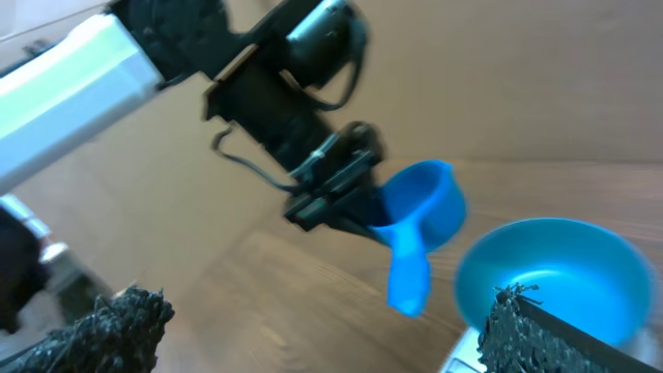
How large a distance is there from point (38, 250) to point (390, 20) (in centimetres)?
66.4

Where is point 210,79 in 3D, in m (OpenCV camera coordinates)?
(-0.082, -0.074, 0.233)

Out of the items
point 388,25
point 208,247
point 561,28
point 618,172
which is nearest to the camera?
point 561,28

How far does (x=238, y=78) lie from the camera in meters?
0.246

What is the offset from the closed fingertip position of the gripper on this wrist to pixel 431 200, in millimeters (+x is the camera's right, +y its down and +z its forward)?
(84, -22, 178)

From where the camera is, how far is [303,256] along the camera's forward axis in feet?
2.550

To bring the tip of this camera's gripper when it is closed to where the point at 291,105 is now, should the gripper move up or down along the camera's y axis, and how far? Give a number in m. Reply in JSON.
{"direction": "up", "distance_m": 0.098}

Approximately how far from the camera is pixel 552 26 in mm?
483

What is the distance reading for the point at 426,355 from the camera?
435 millimetres

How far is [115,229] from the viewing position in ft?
2.653

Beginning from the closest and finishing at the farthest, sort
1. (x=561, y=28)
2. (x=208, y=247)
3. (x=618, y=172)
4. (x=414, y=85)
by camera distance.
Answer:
(x=561, y=28), (x=618, y=172), (x=414, y=85), (x=208, y=247)

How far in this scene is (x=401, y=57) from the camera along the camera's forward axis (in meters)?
0.710

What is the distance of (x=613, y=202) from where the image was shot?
1.583ft

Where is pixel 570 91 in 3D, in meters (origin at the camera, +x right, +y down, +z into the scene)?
(0.376, -0.145, 0.517)

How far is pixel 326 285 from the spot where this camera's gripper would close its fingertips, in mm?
579

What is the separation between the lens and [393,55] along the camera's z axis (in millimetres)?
722

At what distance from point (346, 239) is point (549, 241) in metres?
0.425

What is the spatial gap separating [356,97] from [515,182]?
44.6 cm

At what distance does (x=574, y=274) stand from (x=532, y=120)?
316mm

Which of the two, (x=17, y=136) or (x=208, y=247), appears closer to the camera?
(x=17, y=136)

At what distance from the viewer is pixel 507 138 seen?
25.38 inches

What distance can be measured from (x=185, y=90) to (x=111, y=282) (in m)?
0.512

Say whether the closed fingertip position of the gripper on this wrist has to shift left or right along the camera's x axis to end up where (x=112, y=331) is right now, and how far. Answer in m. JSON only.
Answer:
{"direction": "left", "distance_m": 0.047}

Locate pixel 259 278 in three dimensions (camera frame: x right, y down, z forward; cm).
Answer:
(-16.3, 22.0, 79.4)

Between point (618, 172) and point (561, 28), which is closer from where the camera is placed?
point (561, 28)

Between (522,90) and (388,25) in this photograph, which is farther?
(388,25)

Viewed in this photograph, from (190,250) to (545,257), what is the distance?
2.733ft
